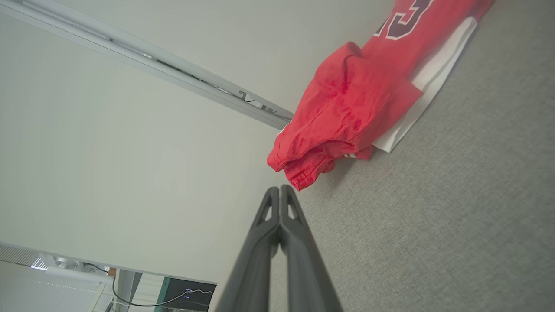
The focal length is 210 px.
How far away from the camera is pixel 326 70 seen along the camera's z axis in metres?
0.254

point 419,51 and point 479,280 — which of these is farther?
point 419,51

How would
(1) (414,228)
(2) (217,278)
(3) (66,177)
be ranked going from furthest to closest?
(2) (217,278), (3) (66,177), (1) (414,228)

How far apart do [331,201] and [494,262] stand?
154mm

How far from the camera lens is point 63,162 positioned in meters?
0.719

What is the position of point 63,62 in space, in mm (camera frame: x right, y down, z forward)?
(-614, -314, 583)

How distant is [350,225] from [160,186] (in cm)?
78.6

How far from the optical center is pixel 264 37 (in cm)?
58.8

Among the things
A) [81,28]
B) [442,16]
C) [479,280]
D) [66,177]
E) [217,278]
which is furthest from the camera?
[217,278]

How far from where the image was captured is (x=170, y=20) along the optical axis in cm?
55.9

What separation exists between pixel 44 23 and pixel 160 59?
1.000 ft

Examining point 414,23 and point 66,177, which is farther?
point 66,177

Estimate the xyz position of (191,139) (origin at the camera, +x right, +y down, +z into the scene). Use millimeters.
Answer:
(-293, -111, 726)

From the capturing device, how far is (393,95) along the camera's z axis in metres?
0.203

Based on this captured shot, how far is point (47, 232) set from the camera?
2.818ft

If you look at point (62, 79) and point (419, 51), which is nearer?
point (419, 51)

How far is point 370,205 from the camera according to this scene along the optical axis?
19.7 centimetres

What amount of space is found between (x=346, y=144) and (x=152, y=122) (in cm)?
67.8

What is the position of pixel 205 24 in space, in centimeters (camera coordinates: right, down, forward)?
(-19.5, -39.8, 56.8)

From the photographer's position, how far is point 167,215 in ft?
2.852

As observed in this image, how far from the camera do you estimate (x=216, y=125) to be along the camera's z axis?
70.8cm

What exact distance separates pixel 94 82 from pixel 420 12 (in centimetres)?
80.7

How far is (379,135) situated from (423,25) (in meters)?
0.124
